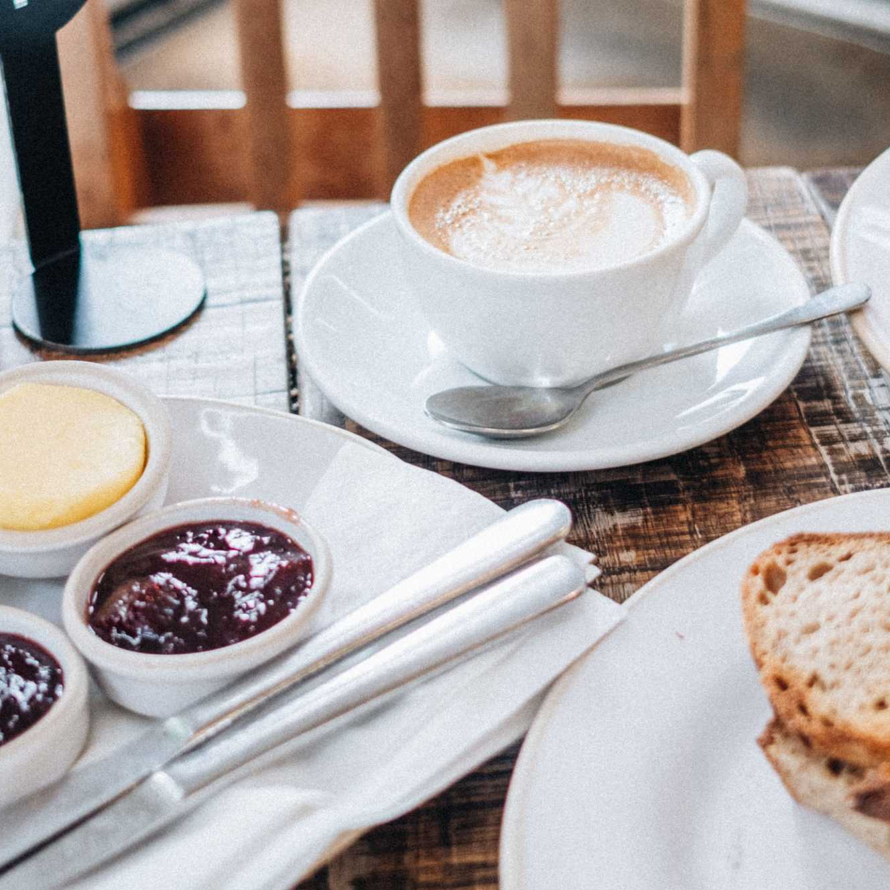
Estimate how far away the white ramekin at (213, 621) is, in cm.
43.3
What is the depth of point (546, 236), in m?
0.53
